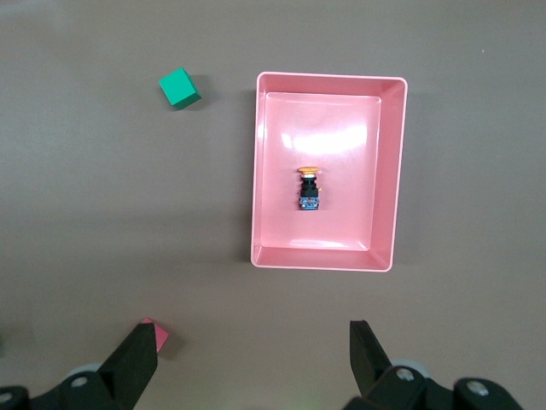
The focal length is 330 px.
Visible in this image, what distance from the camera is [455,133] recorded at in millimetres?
620

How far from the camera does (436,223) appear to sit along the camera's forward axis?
643 mm

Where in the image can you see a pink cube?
(159, 334)

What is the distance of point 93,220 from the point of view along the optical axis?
2.150ft

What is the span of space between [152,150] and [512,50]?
0.695 meters

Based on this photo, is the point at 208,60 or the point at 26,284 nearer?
the point at 208,60

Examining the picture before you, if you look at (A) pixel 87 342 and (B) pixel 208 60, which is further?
(A) pixel 87 342

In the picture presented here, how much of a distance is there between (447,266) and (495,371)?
0.838ft

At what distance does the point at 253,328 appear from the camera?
2.228 feet

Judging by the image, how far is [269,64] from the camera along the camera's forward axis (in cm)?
61.0

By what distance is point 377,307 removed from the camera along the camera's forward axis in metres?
0.668

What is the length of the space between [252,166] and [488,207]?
0.464 metres

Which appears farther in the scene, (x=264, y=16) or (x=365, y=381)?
(x=264, y=16)

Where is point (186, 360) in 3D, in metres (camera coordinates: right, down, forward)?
(-0.187, 0.323, 0.691)

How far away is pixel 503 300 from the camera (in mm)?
661

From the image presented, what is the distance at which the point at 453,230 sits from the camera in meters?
0.645

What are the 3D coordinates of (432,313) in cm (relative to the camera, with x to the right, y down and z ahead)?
(32.0, 21.9, 66.8)

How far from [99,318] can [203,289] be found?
23.0 centimetres
